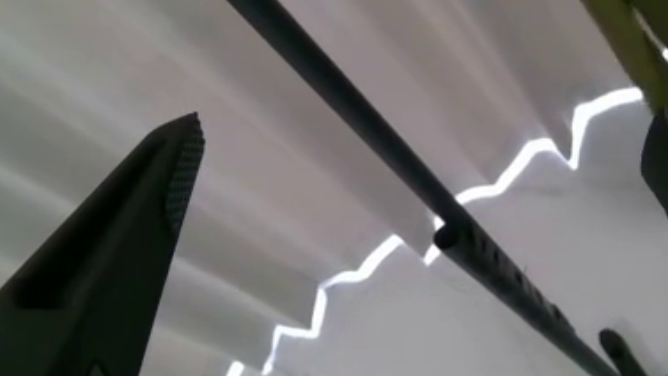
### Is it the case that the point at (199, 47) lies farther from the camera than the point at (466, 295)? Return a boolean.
False

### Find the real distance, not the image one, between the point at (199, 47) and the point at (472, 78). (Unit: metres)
0.55 meters.

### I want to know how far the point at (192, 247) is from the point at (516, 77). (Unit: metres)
0.78 meters.

